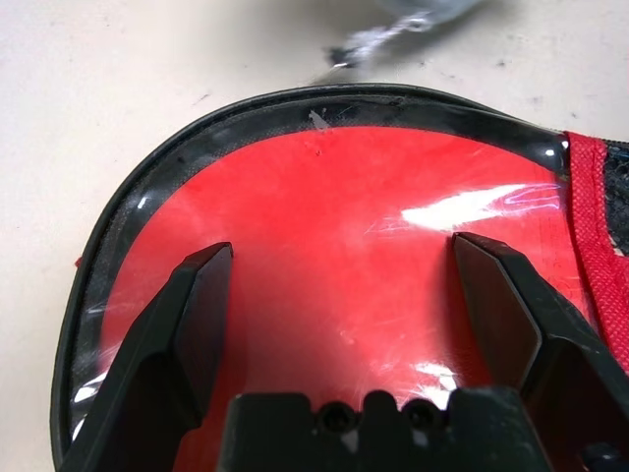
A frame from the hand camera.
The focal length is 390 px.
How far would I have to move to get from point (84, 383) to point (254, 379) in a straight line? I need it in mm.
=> Around 46 millimetres, point to point.
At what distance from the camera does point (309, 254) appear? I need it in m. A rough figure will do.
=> The depth is 0.12 metres.
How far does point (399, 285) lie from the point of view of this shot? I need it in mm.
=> 115 millimetres.
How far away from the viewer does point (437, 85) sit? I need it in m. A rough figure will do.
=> I'd say 0.16 metres.
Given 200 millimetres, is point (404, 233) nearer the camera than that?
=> yes
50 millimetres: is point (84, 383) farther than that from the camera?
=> yes
